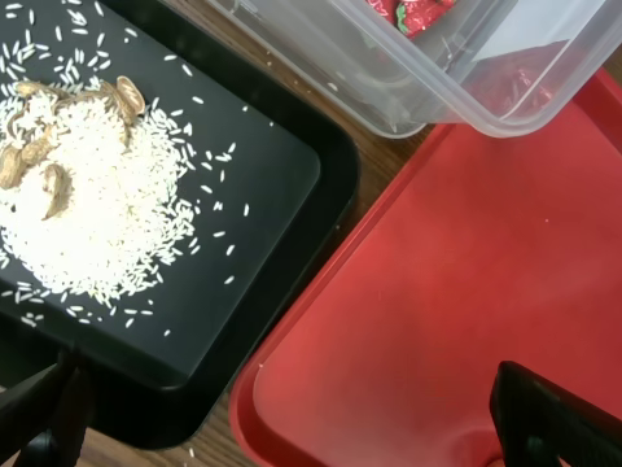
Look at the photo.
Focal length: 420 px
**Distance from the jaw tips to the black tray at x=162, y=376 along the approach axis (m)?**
0.112

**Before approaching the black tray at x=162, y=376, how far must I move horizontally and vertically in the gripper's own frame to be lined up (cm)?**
left by 7.4 and down by 11.0

